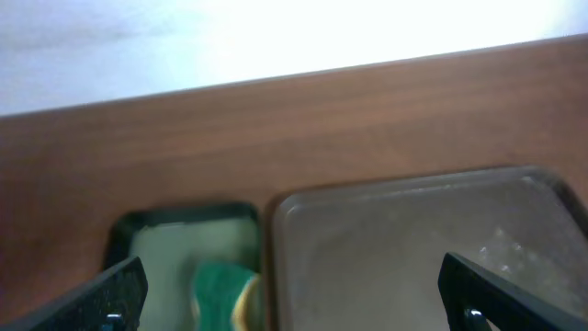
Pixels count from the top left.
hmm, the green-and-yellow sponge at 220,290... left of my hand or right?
Left.

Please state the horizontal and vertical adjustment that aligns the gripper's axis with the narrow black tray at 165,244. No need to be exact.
0.17 metres left and 0.20 metres down.

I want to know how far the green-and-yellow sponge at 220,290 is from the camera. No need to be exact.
0.33 metres.

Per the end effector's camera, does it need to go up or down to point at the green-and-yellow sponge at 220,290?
Down.

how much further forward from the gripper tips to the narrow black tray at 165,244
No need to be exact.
0.24 metres.

